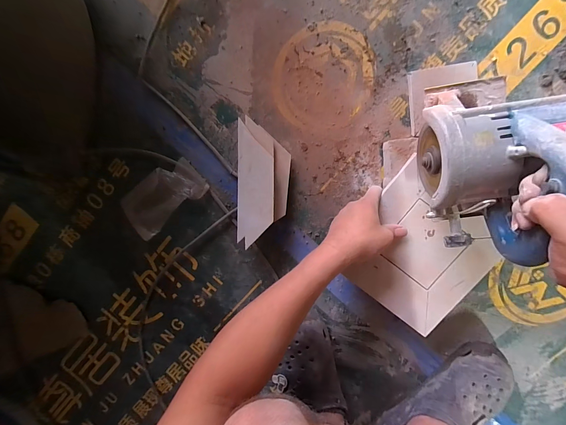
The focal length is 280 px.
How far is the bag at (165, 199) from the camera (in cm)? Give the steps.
Endpoints: (130, 223), (195, 170)
True span ≈ 14.5 cm
Span in pixels = √((195 − 130)² + (223 − 170)²) = 84 px
Depth = focal length × true span ÷ span in pixels = 280 × 14.5 ÷ 84 = 48.3 cm
